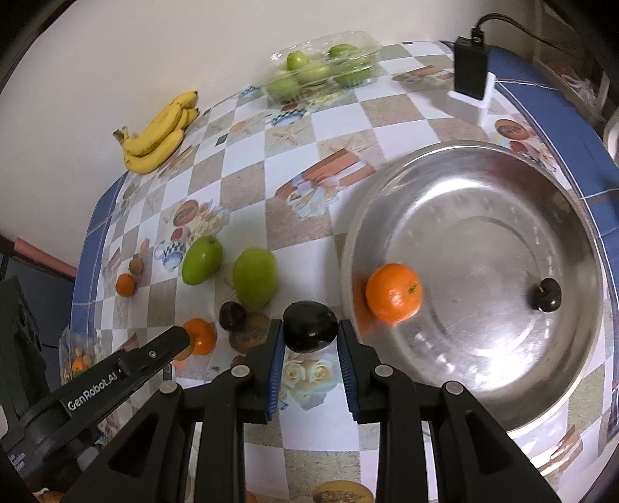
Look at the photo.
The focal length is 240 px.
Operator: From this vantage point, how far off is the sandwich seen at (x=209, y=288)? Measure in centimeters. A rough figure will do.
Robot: no sandwich in view
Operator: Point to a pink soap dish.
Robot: not in frame
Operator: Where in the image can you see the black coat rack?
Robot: not in view
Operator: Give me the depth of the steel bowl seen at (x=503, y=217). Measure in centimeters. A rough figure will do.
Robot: 15
